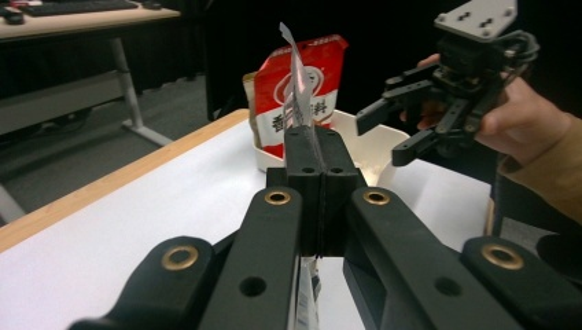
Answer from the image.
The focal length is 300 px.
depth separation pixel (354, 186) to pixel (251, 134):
55.3 cm.
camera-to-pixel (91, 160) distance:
161.0 cm.
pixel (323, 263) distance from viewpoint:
38.2 cm.
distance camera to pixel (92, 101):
162.8 cm.
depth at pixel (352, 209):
7.9 cm.
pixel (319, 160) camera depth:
9.4 cm.
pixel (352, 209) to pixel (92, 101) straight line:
194.0 cm.
